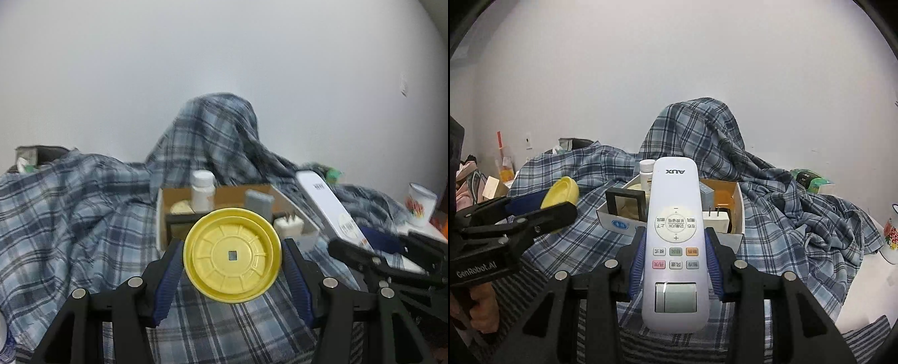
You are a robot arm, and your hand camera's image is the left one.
Between the yellow lid at (231,259) and point (375,117), which is further from where the shot was taken? Reply in plain English. -> Of point (375,117) and the yellow lid at (231,259), the camera is farther from point (375,117).
What's the depth of point (190,206) in this frame (mm)? A rough figure will do. Reply in plain English. -> From the viewpoint of this photo, point (190,206) is 320 mm away.
ok so point (217,243) and point (352,180), which one is further away from the camera in this shot
Reply in plain English. -> Between point (217,243) and point (352,180), the greater distance from the camera belongs to point (352,180).
Estimate the camera's range to point (262,136). Answer in mm. A rough figure will do. Reply in plain English. -> Relative to the camera, point (262,136) sits at a depth of 623 mm.
Which sits closer to the camera, point (283,308) or point (231,125), in this frame? Reply in plain English. -> Of point (283,308) and point (231,125), the camera is closer to point (283,308).
Based on this photo, what's the distance between point (283,308) and the yellow lid at (231,259) (mm)? A rough figure will do. Reply in plain English. -> The real-world distance between point (283,308) and the yellow lid at (231,259) is approximately 152 mm.
Q: distance between point (231,125) and point (262,136) (mm)? A rough figure will do. Reply in plain English. -> Point (262,136) lies at a distance from point (231,125) of about 225 mm.
